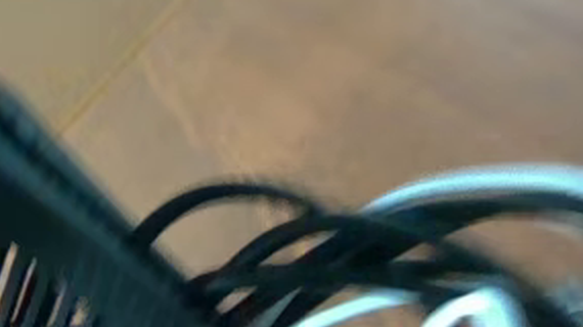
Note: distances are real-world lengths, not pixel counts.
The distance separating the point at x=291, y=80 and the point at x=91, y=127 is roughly 0.32 meters.
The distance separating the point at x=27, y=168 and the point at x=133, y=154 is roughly 0.56 meters.
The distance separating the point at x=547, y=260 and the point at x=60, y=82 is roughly 0.64 meters.
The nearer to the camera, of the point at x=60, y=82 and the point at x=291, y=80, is the point at x=291, y=80.
